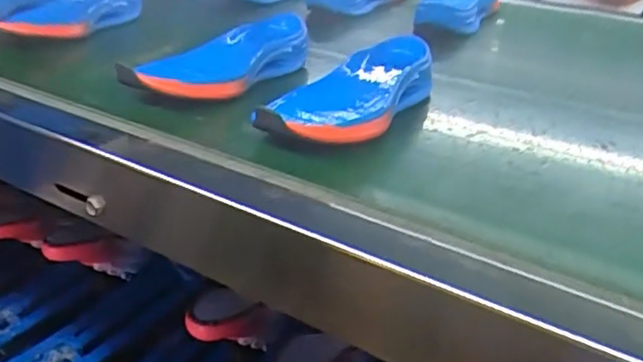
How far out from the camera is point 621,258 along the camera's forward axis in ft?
1.28

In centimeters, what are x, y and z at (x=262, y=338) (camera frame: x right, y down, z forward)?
(-7.8, 21.0, 82.4)

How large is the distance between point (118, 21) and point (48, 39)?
4.81 inches

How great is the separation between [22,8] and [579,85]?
747mm

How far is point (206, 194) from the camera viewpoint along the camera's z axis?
1.435 ft

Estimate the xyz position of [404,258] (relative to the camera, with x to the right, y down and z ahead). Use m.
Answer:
(0.049, 0.046, 0.364)

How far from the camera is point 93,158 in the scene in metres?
0.49

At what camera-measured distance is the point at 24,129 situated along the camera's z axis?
52.5 cm

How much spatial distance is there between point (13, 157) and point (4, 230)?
44.1cm

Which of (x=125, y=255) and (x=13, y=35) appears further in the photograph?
(x=125, y=255)

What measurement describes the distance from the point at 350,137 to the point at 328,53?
27.3 centimetres

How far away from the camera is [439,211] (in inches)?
16.66

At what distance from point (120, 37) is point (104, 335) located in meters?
0.42

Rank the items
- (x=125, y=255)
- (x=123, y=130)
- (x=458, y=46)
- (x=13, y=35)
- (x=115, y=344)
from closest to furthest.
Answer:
1. (x=123, y=130)
2. (x=13, y=35)
3. (x=458, y=46)
4. (x=115, y=344)
5. (x=125, y=255)

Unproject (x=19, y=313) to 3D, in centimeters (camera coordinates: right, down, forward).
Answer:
(-44.2, 19.4, 90.4)

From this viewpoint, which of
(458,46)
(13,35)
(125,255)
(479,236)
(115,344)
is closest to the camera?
(479,236)

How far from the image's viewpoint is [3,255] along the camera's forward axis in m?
0.99

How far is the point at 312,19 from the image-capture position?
2.846 ft

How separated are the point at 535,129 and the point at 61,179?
42.9 centimetres

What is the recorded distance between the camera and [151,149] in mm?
498

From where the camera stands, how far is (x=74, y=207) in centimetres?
53.5

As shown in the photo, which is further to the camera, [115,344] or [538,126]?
[115,344]

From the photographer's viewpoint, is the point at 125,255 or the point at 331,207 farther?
the point at 125,255
